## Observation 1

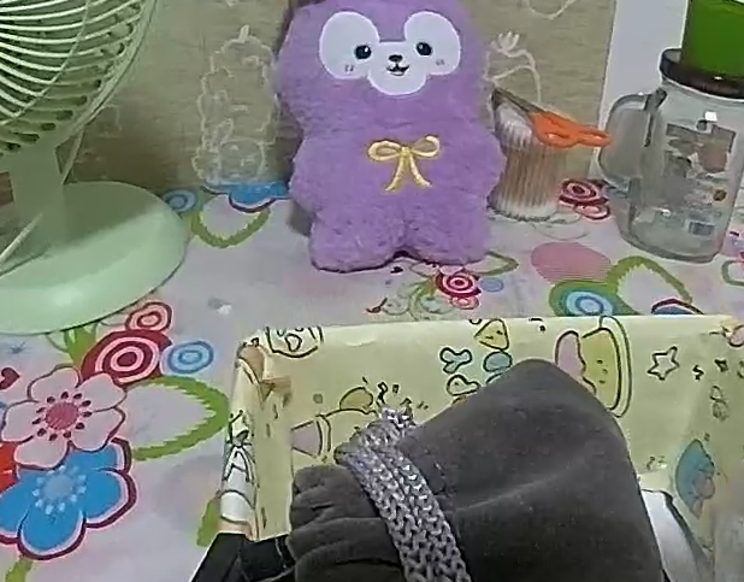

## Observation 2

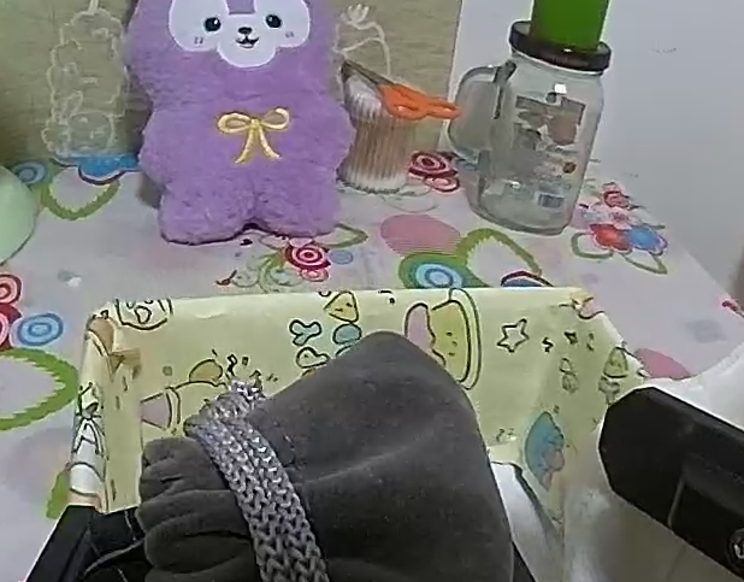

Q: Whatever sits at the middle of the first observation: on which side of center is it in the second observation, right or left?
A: left
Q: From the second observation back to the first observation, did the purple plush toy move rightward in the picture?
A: yes
